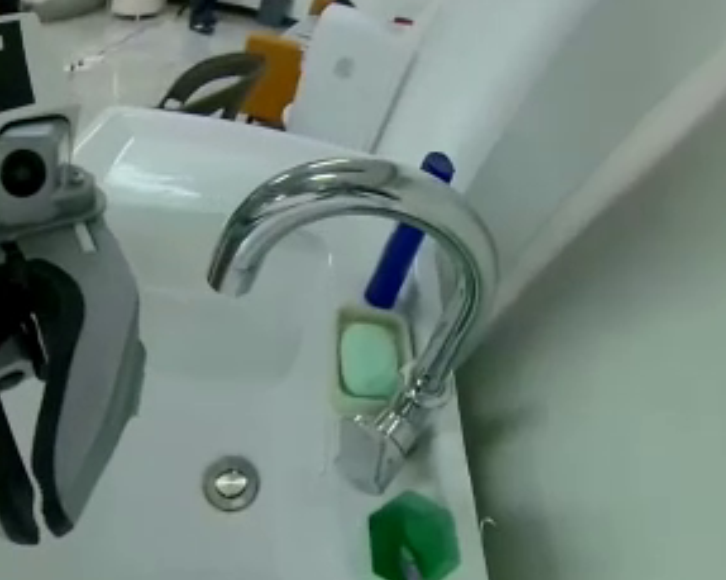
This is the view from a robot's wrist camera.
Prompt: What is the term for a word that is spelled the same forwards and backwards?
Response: Such a word is called a palindrome.

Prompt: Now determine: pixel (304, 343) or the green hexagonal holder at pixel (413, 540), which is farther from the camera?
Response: Pixel (304, 343).

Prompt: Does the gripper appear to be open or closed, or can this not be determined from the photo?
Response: This cannot be determined with certainty, as only part of the gripper is visible at the left edge of the photo.

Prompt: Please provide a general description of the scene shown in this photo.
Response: The photo shows a white washbasin with a curved chrome tap, viewed from above with part of a grey and black gripper at the left edge. A bar of pale green soap in a dish, a dark blue cylindrical object and a green hexagonal object rest along the side of the basin. Furniture and a shiny, light-coloured floor are visible in the background.

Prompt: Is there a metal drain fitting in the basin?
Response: Yes, there is a round metal drain fitting in the basin.

